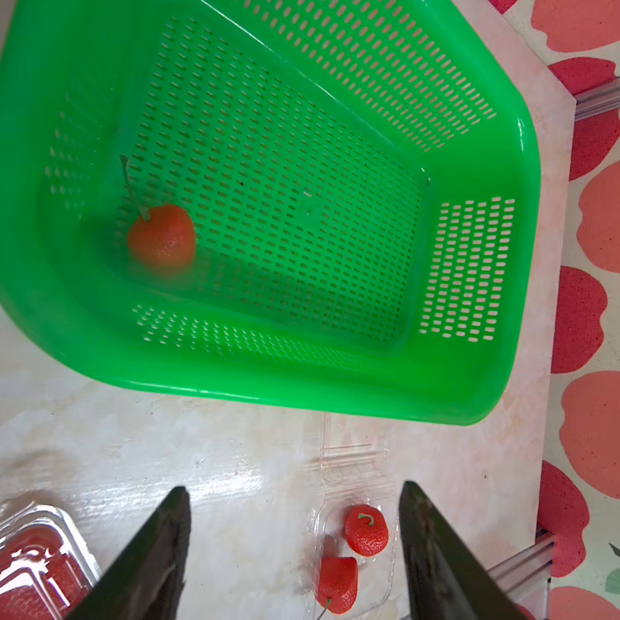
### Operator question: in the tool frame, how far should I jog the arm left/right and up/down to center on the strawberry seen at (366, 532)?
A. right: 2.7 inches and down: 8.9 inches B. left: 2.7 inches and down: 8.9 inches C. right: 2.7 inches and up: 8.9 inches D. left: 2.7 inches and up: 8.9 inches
A

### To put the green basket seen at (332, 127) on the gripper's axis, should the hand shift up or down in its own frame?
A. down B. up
B

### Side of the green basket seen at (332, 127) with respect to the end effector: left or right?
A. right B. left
A

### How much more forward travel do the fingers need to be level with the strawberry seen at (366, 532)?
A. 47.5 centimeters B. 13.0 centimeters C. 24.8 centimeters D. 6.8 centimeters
B

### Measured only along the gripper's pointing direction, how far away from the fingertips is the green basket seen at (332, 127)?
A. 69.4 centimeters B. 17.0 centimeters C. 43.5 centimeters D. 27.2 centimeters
D

